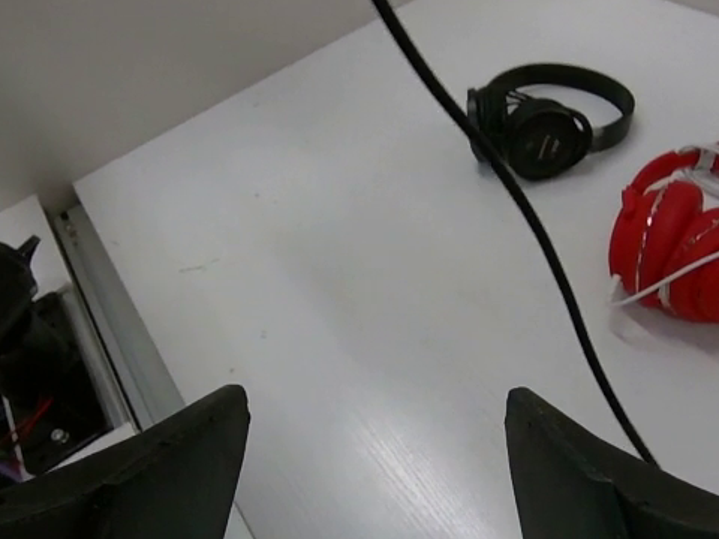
If the headphones near (541,136) and the ear cup near (655,219) got mixed up and traded places, where would the headphones near (541,136) sit relative to the ear cup near (655,219) afterward, left or right?

Right

Putting the headphones near (541,136) into the spot the ear cup near (655,219) currently occupies means moving it which way in the image, right or left?

Right

Suppose the image is a map with north at the bottom. Is the headphones near (541,136) north of the ear cup near (655,219)?

No

